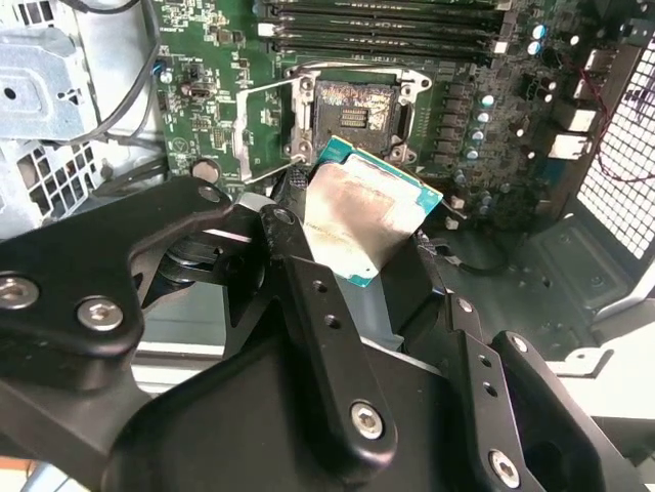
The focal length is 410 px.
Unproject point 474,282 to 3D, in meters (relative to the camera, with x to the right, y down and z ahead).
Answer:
(0.111, 0.028, 0.302)

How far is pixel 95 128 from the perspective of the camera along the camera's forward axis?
0.770 ft

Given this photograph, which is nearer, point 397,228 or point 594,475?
point 594,475

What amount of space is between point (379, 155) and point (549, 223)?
0.471ft

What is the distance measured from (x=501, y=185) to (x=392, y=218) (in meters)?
0.224

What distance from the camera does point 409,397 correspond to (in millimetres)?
80

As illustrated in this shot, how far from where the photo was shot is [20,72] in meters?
0.204

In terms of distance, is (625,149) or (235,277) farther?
(625,149)

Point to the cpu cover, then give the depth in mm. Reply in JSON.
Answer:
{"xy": [239, 129], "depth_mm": 300}

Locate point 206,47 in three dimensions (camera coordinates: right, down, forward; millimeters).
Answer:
(-80, -132, 272)

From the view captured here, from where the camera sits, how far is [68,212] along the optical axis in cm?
29.5

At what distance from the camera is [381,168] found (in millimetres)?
134

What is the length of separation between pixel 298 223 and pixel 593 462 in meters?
0.086

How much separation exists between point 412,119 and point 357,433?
26.6 cm

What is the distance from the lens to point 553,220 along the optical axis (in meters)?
0.313

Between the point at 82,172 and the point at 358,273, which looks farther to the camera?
the point at 82,172

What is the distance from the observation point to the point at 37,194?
0.858 feet

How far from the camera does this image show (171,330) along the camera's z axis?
240 millimetres
